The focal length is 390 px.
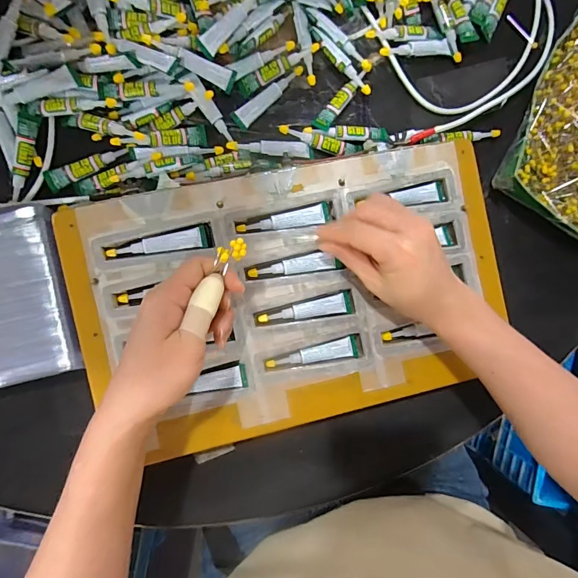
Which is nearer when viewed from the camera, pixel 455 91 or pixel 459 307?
pixel 459 307

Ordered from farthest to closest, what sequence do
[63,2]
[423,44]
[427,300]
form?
[423,44]
[63,2]
[427,300]

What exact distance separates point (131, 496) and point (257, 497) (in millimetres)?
144

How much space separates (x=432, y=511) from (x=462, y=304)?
191 millimetres

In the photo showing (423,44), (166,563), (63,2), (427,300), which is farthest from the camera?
(166,563)

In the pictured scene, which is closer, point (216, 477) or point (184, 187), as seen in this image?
point (184, 187)

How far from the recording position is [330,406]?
350 millimetres

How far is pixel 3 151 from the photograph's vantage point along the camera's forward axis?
0.35 meters

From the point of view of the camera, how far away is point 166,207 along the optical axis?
0.34 metres

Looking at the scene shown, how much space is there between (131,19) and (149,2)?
0.076ft

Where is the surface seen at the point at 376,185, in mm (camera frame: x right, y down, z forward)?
(80, -95, 360)

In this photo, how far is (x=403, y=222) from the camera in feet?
0.96

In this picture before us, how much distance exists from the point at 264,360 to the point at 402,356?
0.421 feet

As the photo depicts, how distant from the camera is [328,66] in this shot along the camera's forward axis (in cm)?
39.3

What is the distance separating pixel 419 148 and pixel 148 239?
10.24 inches

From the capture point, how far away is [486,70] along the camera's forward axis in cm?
41.7

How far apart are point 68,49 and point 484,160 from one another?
1.354 ft

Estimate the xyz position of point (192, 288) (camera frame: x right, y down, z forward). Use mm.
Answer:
(-67, -1, 274)

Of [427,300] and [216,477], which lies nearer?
[427,300]

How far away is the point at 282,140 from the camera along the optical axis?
380 millimetres

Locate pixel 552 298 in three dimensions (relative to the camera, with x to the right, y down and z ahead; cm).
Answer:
(28.8, 1.0, 42.9)

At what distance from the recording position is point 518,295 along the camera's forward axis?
432 millimetres

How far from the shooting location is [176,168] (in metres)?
0.36
